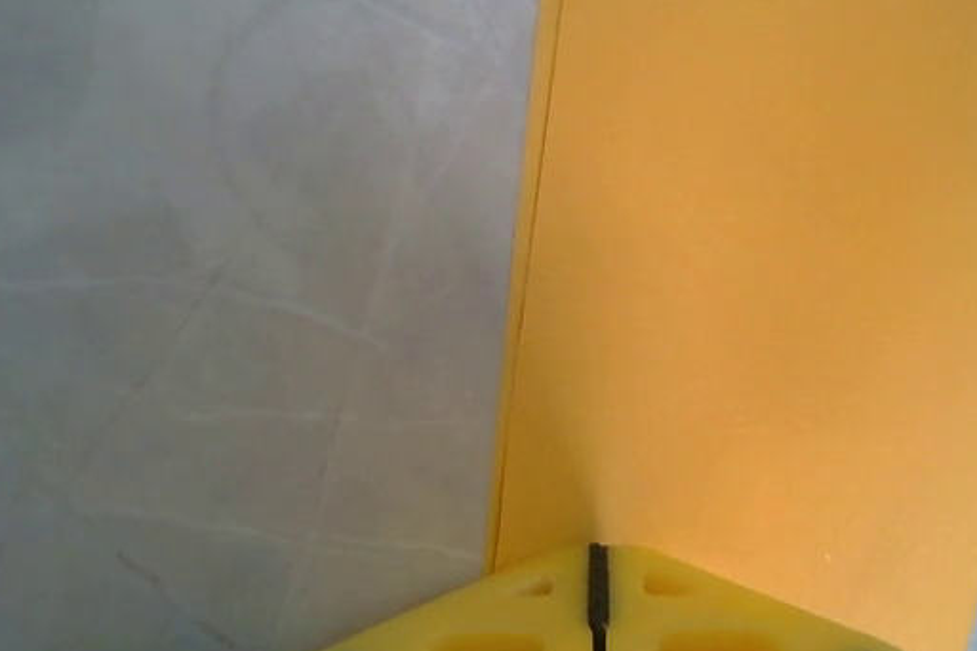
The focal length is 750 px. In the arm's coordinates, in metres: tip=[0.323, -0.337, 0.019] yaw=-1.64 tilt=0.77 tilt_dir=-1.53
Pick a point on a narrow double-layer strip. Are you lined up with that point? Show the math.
Narrow double-layer strip: pixel (810, 225)
Spot straight below the gripper: (587, 576)
Gap right in the image: about 0.037 m
Gap up in the image: about 0.040 m
Image right, in the arm's axes = (cos(yaw), sin(yaw)) = (cos(-1.64), sin(-1.64)) = (-0.069, -0.998)
Image up, in the arm's axes = (-sin(yaw), cos(yaw)) = (0.998, -0.069)
Move = gap right * image right + gap up * image up = 0.037 * (-0.069, -0.998) + 0.040 * (0.998, -0.069) = (0.037, -0.040) m
Target = tip + move = (0.323, -0.337) + (0.037, -0.040) = (0.360, -0.377) m
Length of the move = sqrt(0.037^2 + (-0.040)^2) = 0.054 m
Lined up (within 0.02 m)? 0.054 >= 0.02, so no
